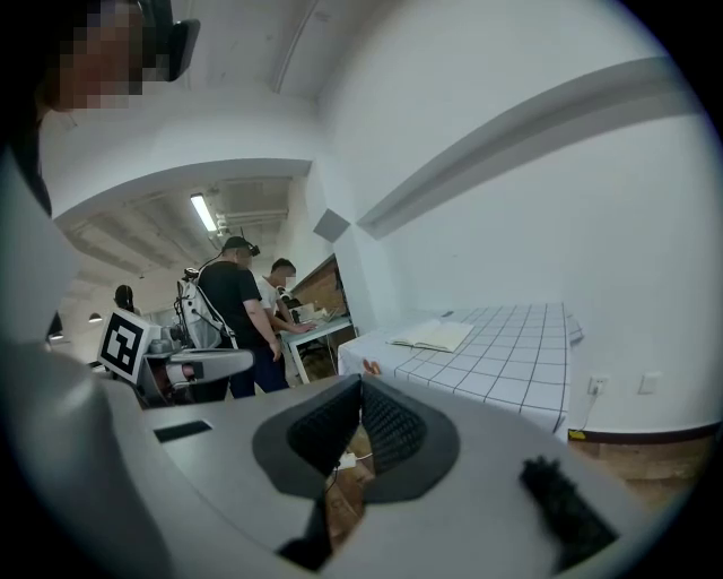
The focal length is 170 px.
From where the picture was taken, the notebook @ x=433, y=335 is about twenty-three inches away.
Along the viewing axis, the point at x=426, y=250 lies beyond the point at x=311, y=396 by thirty-five inches.
Of the point at x=409, y=214 and the point at x=371, y=356, the one sitting further away is the point at x=409, y=214.
In this image, the depth of the point at x=270, y=187 is roughly ninety-nine inches.
The camera is separated from the point at x=242, y=402 by two inches.
In this image, the depth of the point at x=426, y=337 is roughly twenty-three inches.
The 3D distance between the point at x=426, y=337 and the notebook @ x=433, y=335 comes to one inch.
